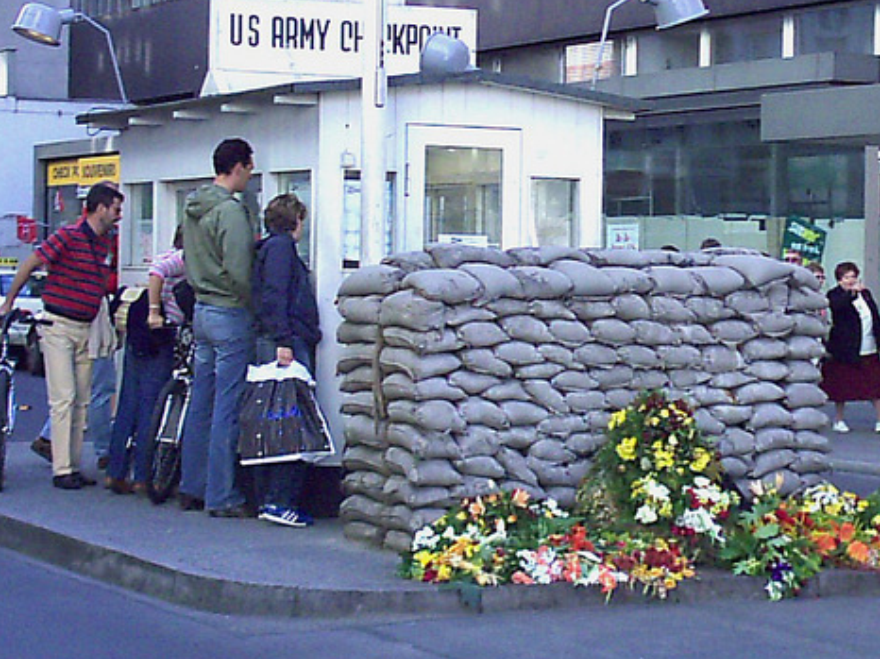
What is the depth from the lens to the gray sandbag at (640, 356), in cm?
963.3
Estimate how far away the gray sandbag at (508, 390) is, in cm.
925.8
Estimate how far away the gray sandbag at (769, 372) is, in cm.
1000.0
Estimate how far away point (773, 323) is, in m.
10.05
